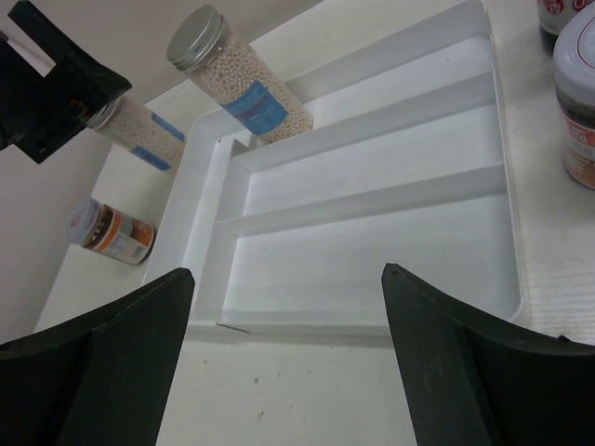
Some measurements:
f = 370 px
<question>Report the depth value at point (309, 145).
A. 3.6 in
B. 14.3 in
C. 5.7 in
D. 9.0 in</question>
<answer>B</answer>
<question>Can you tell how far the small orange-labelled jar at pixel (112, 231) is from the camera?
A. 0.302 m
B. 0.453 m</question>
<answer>B</answer>
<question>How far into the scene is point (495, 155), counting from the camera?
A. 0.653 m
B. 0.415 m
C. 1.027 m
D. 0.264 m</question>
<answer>D</answer>
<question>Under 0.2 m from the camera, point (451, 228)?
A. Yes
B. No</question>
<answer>B</answer>
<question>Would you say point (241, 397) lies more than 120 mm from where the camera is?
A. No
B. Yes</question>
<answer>B</answer>
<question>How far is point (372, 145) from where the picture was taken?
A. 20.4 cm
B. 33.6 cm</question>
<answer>B</answer>
